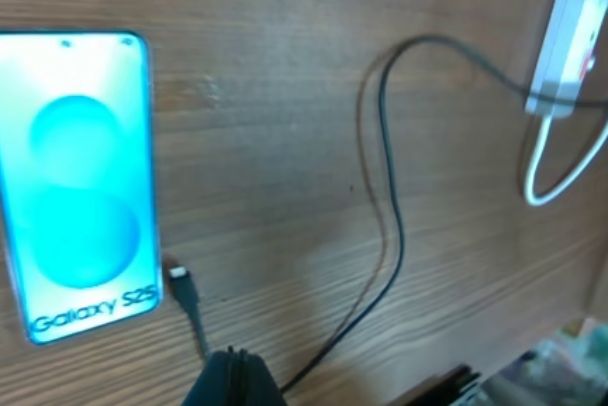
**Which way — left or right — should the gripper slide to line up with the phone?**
Left.

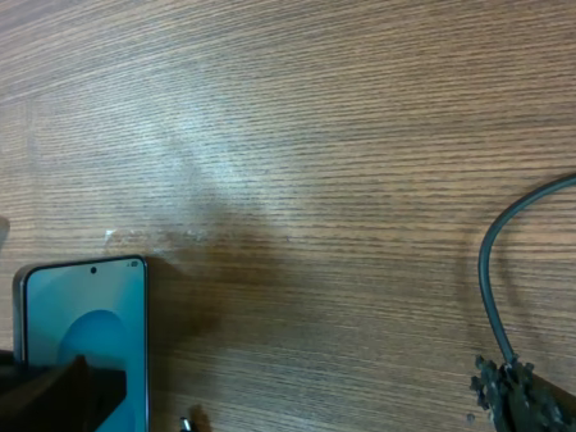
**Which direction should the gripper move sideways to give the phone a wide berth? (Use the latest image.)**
Right.

